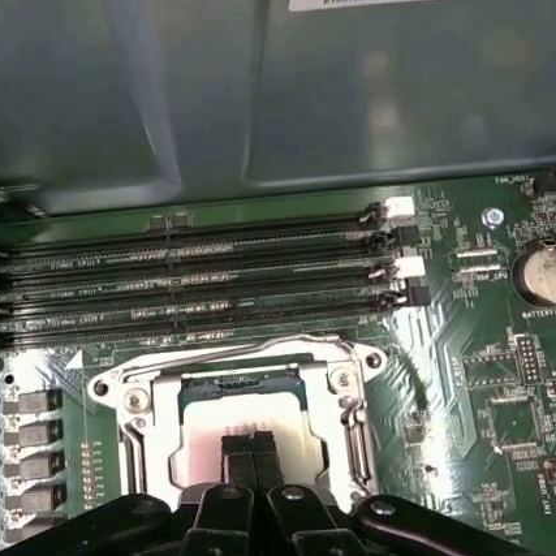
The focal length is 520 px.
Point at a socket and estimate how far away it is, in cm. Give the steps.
Position in the image: (147, 449)
Endpoints: (117, 418), (369, 423)
Apparent size = √((369 − 117)² + (423 − 418)²) = 252 px
Real size ≈ 8.4 cm
Depth = focal length × real size / apparent size = 520 × 8.4 / 252 = 17.3 cm
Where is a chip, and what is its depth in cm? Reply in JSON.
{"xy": [207, 419], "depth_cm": 16.8}
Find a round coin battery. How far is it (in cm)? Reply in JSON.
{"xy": [543, 272], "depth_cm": 18.0}
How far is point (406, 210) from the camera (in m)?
0.17
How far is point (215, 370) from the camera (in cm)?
17.6
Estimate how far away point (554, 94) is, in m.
0.14
